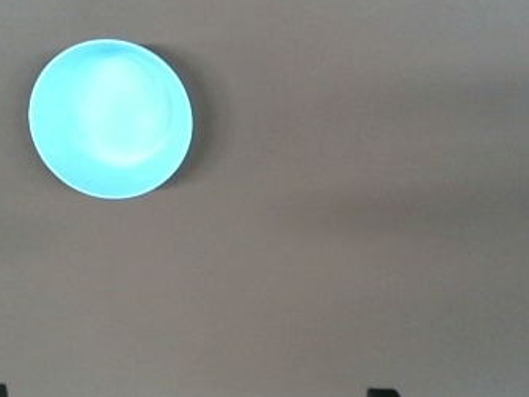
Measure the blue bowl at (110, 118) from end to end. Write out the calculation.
Physical span: about 12.4 cm
Edge pixels: (29, 120), (193, 120)
Span in pixels = 193 - 29 = 164 px
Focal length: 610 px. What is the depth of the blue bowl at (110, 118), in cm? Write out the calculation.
Depth = focal length * physical span / span in pixels = 610 * 12.4 / 164 = 46.1 cm
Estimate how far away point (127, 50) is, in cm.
46.0
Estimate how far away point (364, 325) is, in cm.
55.6
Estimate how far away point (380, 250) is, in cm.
53.3
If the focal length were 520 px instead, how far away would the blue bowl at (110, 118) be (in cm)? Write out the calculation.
Depth = focal length * physical span / span in pixels = 520 * 12.4 / 164 = 39.3 cm
